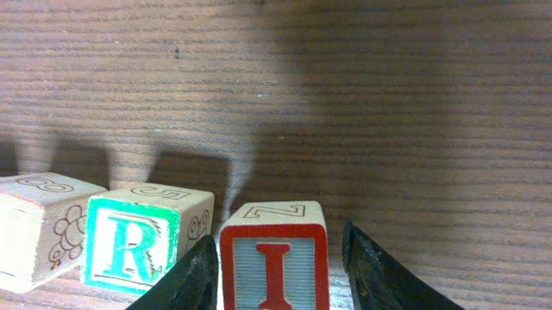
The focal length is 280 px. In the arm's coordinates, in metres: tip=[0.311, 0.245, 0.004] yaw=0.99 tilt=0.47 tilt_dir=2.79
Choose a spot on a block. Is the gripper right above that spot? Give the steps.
Block: at (272, 232)
Where the gripper would land: (272, 256)
Gap right in the picture ≈ 0.002 m
Gap up in the picture ≈ 0.012 m
Picture right, in the arm's axes = (cos(yaw), sin(yaw)) = (cos(0.99), sin(0.99)) = (0.549, 0.836)
Picture up, in the arm's axes = (-sin(yaw), cos(yaw)) = (-0.836, 0.549)
Move = gap right * picture right + gap up * picture up = 0.002 * (0.549, 0.836) + 0.012 * (-0.836, 0.549) = (-0.009, 0.008) m
New position = tip + move = (0.311, 0.245) + (-0.009, 0.008) = (0.302, 0.253) m
Length of the move = sqrt((-0.009)^2 + 0.008^2) = 0.012 m
Lined up (within 0.02 m)? 0.012 < 0.02, so yes
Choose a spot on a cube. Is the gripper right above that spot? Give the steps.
Cube: at (150, 219)
Where the gripper would land: (272, 256)
Gap right in the picture ≈ -0.035 m
Gap up in the picture ≈ 0.014 m
Picture right, in the arm's axes = (cos(yaw), sin(yaw)) = (cos(0.99), sin(0.99)) = (0.549, 0.836)
Picture up, in the arm's axes = (-sin(yaw), cos(yaw)) = (-0.836, 0.549)
Move = gap right * picture right + gap up * picture up = -0.035 * (0.549, 0.836) + 0.014 * (-0.836, 0.549) = (-0.031, -0.022) m
New position = tip + move = (0.311, 0.245) + (-0.031, -0.022) = (0.280, 0.223) m
Length of the move = sqrt((-0.031)^2 + (-0.022)^2) = 0.038 m
Lined up (within 0.02 m)? 0.038 >= 0.02, so no
